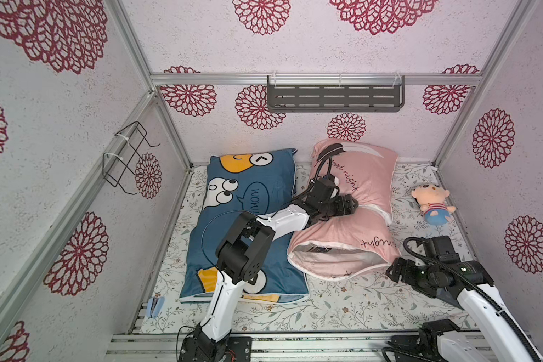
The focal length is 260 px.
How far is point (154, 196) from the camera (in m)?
1.015
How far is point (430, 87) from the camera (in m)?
0.998
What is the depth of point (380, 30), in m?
0.843
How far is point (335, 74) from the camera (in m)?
0.949
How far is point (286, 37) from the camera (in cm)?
85.7
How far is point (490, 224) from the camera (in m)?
0.951
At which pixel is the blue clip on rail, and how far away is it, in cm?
(155, 304), 82.1 cm
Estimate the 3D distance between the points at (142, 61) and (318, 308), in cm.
99.4
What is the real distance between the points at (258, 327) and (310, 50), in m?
0.906
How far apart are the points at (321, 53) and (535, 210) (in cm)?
82.0
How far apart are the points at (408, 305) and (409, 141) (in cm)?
71.2
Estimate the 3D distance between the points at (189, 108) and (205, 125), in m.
0.095
